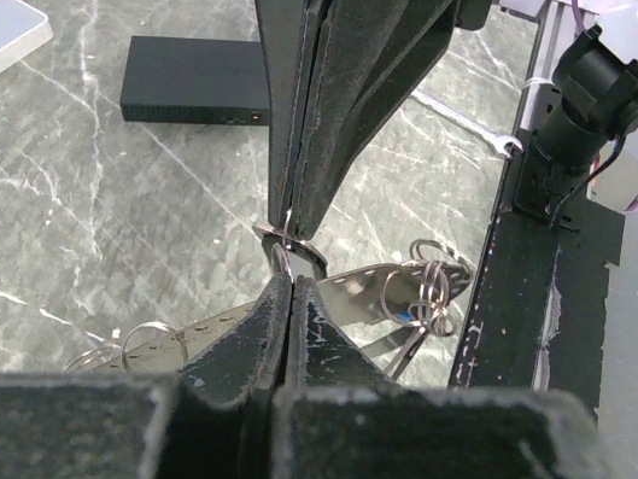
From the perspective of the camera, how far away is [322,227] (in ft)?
1.568

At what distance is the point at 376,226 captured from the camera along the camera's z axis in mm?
486

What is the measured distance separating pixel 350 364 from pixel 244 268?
368mm

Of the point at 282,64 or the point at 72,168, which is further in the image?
the point at 72,168

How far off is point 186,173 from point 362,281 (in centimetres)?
34.7

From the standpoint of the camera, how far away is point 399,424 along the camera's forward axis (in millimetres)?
33

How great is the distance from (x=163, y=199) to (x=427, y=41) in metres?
0.360

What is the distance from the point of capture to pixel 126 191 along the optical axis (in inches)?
18.45

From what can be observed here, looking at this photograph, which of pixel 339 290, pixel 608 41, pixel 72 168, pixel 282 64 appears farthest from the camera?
pixel 72 168

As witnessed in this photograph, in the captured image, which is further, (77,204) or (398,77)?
(77,204)

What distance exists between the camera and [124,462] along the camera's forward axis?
0.031 metres

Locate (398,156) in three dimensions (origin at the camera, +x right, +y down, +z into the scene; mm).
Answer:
(82, -85, 533)

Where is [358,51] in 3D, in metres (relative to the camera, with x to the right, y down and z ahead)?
(0.009, -0.042, 0.115)

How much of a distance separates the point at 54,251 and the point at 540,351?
415 millimetres

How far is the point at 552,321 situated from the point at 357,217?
19.4 cm

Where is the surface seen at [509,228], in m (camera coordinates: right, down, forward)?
(0.184, -0.011, 0.501)

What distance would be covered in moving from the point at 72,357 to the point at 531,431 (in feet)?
1.365

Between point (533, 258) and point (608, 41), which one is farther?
point (533, 258)

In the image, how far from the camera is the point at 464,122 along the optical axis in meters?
0.566

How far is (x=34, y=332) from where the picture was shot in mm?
396

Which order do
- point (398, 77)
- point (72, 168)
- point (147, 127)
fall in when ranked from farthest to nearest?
point (147, 127) → point (72, 168) → point (398, 77)

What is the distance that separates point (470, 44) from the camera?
0.644 metres

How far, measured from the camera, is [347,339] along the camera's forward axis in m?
0.097
